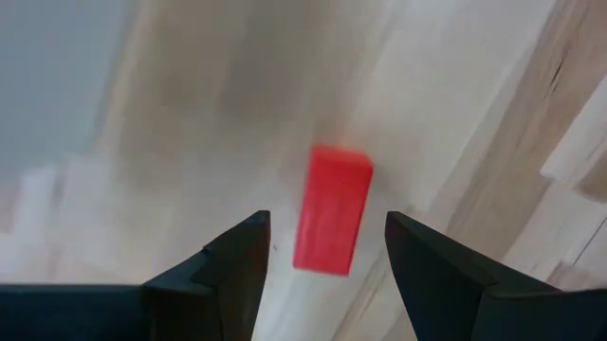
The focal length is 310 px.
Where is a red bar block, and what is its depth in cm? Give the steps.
Location: (340, 171)
Opposite edges: (302, 205), (361, 215)
Apparent span = √((361 - 302)² + (215 - 205)²) = 60 px
Actual span ≈ 2.9 cm
Depth = focal length · actual span / apparent span = 310 · 2.9 / 60 = 15.0 cm
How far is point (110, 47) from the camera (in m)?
0.157
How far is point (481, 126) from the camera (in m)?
0.164
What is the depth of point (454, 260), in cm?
7.1
